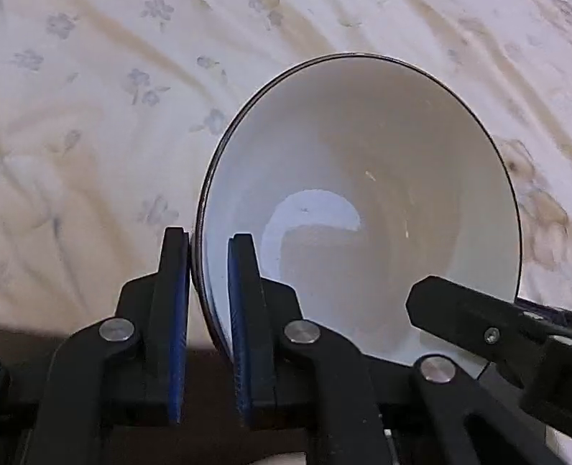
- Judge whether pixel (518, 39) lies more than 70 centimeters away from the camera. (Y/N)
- N
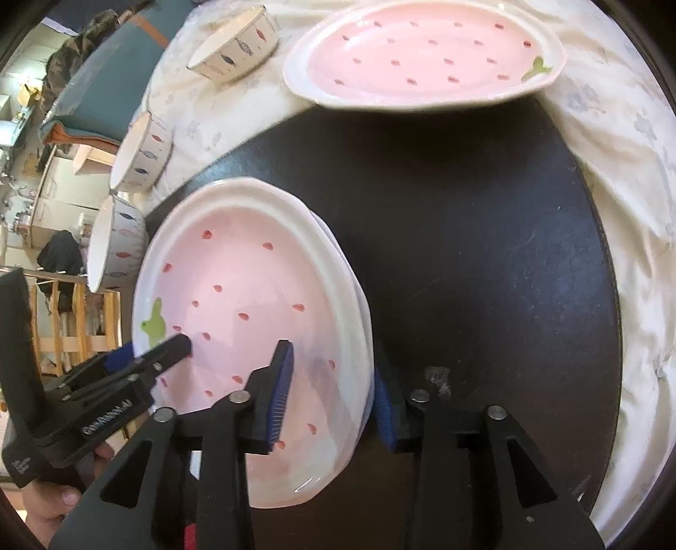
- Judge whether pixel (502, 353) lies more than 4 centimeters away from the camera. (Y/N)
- Y
